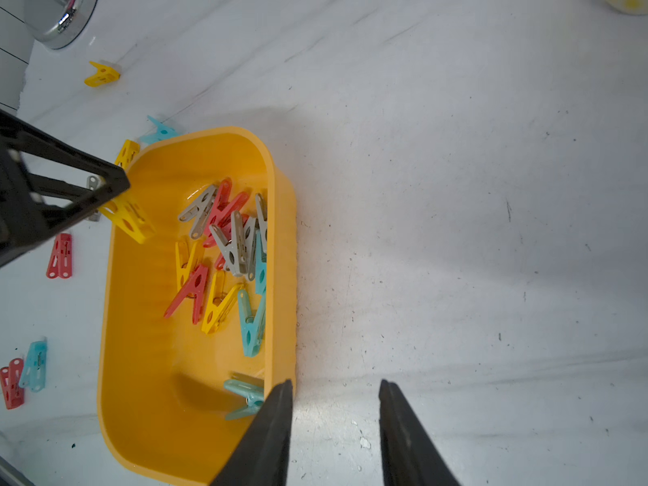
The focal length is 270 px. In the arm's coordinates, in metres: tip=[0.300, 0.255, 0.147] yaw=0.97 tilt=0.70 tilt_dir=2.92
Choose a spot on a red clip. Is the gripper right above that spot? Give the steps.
Red clip: pixel (60, 264)
Going straight down, the gripper lands at: (388, 341)
Error right in the image ≈ -0.418 m
Error up in the image ≈ 0.070 m
Image right, in the arm's axes = (cos(yaw), sin(yaw)) = (cos(0.97), sin(0.97)) = (0.565, 0.825)
Image up, in the arm's axes = (-sin(yaw), cos(yaw)) = (-0.825, 0.565)
Move = error right × image right + error up × image up = -0.418 × (0.565, 0.825) + 0.070 × (-0.825, 0.565) = (-0.294, -0.305) m
Goal = tip + move = (0.300, 0.255) + (-0.294, -0.305) = (0.006, -0.050) m
Distance to move = √((-0.294)² + (-0.305)²) = 0.424 m
Lined up (within 0.02 m)? 0.424 ≥ 0.02, so no
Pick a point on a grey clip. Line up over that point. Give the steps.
Grey clip: pixel (198, 209)
Going straight down, the gripper lands at: (388, 341)
Error right in the image ≈ -0.190 m
Error up in the image ≈ 0.115 m
Image right, in the arm's axes = (cos(yaw), sin(yaw)) = (cos(0.97), sin(0.97)) = (0.565, 0.825)
Image up, in the arm's axes = (-sin(yaw), cos(yaw)) = (-0.825, 0.565)
Move = error right × image right + error up × image up = -0.190 × (0.565, 0.825) + 0.115 × (-0.825, 0.565) = (-0.202, -0.092) m
Goal = tip + move = (0.300, 0.255) + (-0.202, -0.092) = (0.098, 0.163) m
Distance to move = √((-0.202)² + (-0.092)²) = 0.222 m
Lined up before the move (within 0.02 m)? 0.222 ≥ 0.02, so no
